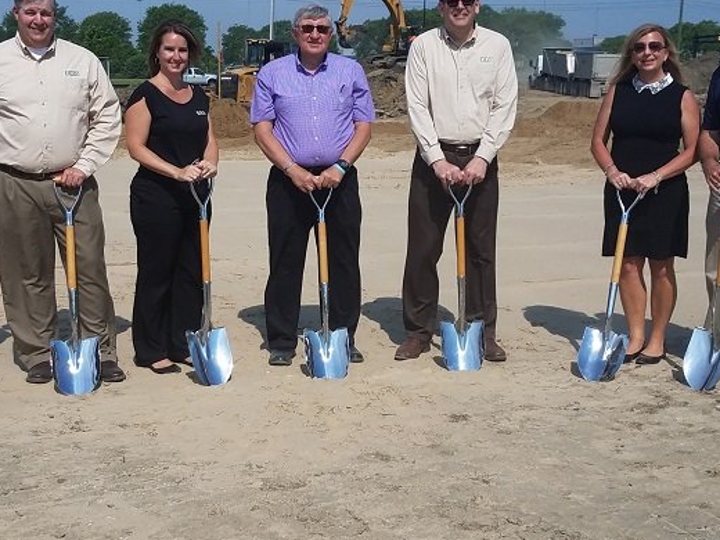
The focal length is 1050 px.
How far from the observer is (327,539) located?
146 inches

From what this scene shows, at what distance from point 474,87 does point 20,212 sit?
8.09ft

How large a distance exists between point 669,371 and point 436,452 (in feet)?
6.11

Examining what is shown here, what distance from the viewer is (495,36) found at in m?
5.72

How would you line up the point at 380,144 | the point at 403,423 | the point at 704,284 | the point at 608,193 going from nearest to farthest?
the point at 403,423
the point at 608,193
the point at 704,284
the point at 380,144

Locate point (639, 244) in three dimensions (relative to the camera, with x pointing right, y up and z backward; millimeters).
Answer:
(1541, 143, -5788)

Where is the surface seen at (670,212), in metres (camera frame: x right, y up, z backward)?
(1.69, 0.31, -5.71)

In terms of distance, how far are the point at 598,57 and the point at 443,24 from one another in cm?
3322

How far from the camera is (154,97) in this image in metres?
5.40

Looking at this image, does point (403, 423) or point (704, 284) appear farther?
point (704, 284)

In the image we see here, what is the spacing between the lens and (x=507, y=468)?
4.36 metres

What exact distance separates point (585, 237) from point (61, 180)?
19.6 feet

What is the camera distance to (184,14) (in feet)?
241

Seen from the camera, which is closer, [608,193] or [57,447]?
[57,447]

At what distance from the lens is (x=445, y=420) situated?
16.2 feet

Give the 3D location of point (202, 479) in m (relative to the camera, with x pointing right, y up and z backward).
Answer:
(-0.63, -0.84, -4.23)

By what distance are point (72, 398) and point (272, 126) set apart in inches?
68.8

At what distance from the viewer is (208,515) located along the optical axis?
390 cm

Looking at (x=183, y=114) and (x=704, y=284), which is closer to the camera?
(x=183, y=114)

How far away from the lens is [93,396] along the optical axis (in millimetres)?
5266

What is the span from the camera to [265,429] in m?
4.80

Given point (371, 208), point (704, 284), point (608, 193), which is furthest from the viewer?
point (371, 208)

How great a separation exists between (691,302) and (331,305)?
2.94 meters
